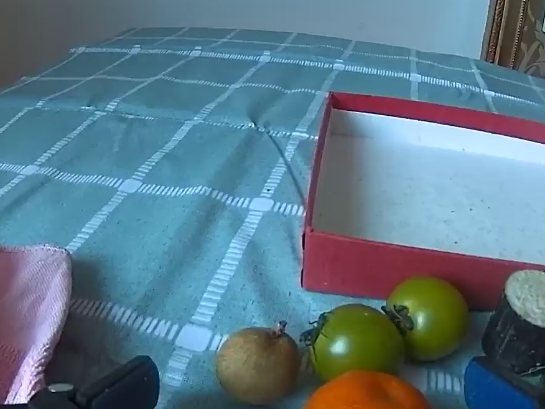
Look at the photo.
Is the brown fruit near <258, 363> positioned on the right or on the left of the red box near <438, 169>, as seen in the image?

left

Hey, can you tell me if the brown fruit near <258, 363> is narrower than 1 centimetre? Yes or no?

no

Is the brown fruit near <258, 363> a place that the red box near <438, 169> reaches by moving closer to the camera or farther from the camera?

closer

